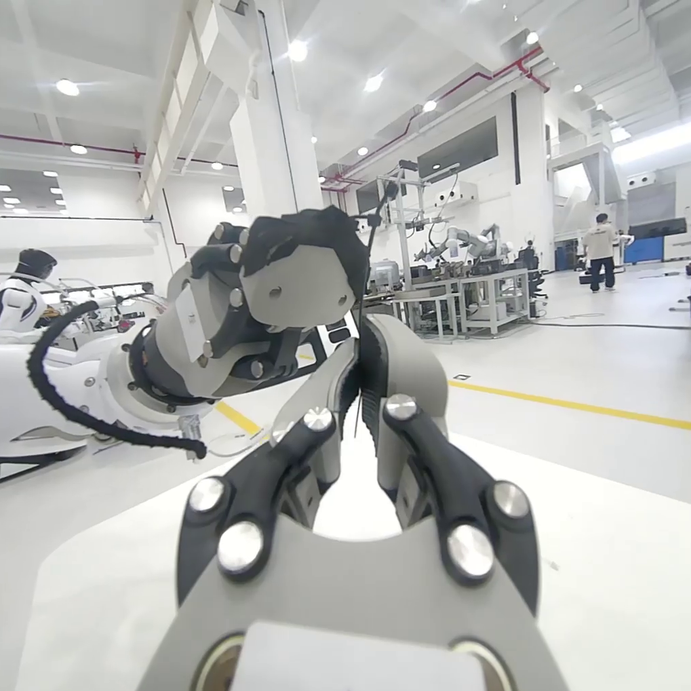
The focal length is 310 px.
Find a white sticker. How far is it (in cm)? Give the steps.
Location: (291, 670)
Edges: (237, 668), (481, 668)
Apparent size = 481 − 237 = 244 px
Actual size ≈ 3.5 cm
Distance from the camera = focal length × actual size ÷ apparent size = 310 × 3.5 ÷ 244 = 4.4 cm
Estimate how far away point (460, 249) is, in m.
4.126
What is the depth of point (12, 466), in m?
2.009
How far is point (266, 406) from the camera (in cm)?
269.8
